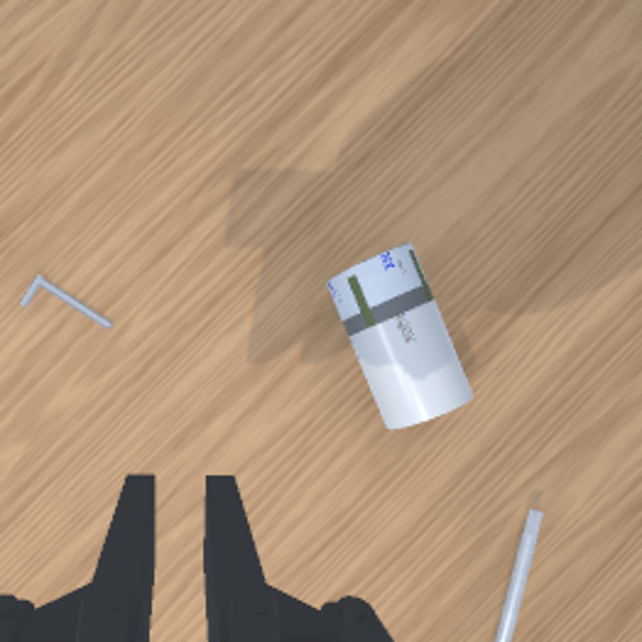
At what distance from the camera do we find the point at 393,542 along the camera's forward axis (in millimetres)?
250

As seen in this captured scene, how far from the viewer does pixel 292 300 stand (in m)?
0.255

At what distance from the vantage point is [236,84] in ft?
0.861

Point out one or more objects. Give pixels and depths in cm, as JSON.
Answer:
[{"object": "battery", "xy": [400, 339], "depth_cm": 22.9}, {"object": "hex key", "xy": [64, 297], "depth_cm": 23.0}]

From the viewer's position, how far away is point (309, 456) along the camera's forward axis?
0.811 feet

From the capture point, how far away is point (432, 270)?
27.1 cm
